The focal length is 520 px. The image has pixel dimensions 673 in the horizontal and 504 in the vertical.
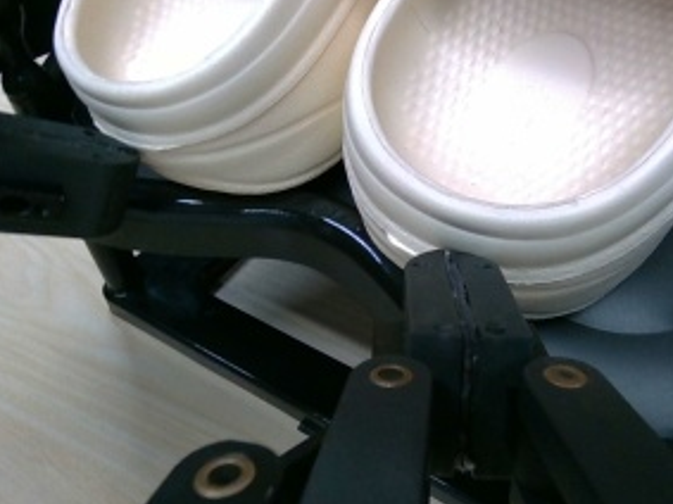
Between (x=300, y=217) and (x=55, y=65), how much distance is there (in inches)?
4.55

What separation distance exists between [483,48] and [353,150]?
46 millimetres

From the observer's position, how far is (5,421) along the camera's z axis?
239 millimetres

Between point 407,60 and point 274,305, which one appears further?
point 274,305

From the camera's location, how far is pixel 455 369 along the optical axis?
77mm

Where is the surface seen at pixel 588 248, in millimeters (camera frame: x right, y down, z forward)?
(56, -1, 109)

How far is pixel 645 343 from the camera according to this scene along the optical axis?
0.407 ft

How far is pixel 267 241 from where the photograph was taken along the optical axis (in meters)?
0.161

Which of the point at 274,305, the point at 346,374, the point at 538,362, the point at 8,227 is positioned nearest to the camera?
the point at 538,362

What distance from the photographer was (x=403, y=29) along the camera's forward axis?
5.08 inches

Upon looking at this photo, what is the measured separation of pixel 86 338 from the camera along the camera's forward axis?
0.877 feet

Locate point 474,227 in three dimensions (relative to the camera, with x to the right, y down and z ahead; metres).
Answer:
(0.025, -0.005, 0.092)

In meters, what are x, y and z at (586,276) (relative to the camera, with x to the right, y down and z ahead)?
(0.059, 0.006, 0.116)

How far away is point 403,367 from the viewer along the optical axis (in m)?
0.072

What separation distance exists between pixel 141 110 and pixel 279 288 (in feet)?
0.523

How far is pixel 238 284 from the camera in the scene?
28.8 cm

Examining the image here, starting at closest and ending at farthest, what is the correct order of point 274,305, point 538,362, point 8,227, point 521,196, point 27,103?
point 538,362 → point 521,196 → point 8,227 → point 27,103 → point 274,305

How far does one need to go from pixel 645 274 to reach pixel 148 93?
0.136 m

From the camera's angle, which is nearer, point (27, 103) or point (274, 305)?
point (27, 103)

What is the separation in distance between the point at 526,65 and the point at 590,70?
0.016 metres

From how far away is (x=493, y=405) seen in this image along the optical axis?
0.075 meters

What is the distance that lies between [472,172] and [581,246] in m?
0.032
